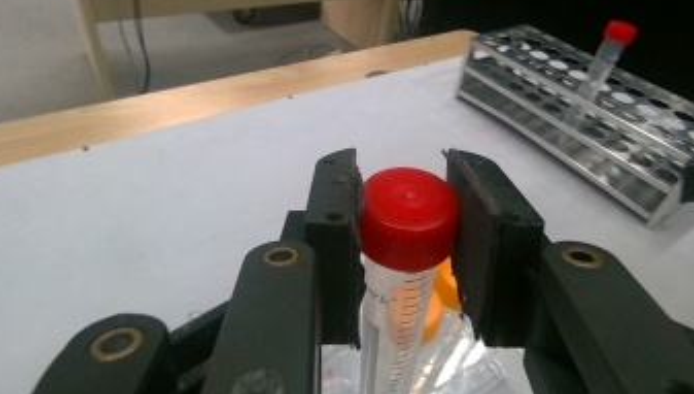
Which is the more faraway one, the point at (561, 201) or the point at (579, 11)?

the point at (579, 11)

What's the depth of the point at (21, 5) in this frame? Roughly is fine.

219 centimeters

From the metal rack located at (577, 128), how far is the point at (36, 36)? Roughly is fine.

230 centimeters

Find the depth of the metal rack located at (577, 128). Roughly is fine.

40 centimeters

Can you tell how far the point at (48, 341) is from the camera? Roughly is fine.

25 centimeters

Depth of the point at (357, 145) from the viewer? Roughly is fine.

42 centimeters

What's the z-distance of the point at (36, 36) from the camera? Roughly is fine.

195 centimeters

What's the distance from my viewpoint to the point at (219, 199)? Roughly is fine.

35 centimeters

